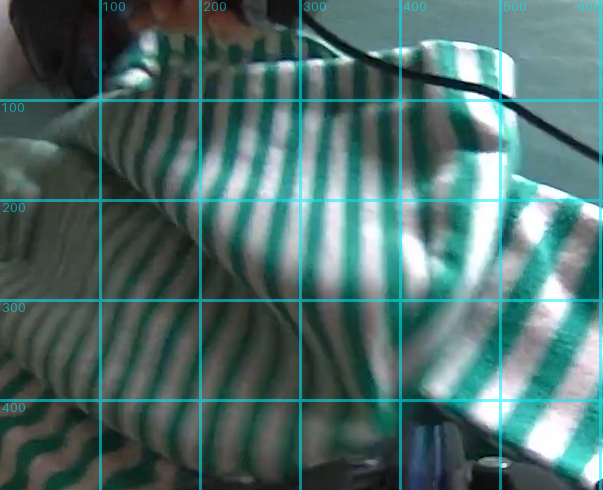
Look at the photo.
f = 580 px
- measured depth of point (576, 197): 0.200 meters
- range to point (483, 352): 0.183 meters
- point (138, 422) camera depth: 0.197 meters
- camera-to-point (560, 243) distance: 0.194 meters
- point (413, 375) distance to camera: 0.177 meters
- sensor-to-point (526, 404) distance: 0.166 meters
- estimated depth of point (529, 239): 0.199 meters
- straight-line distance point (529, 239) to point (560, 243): 0.012 meters
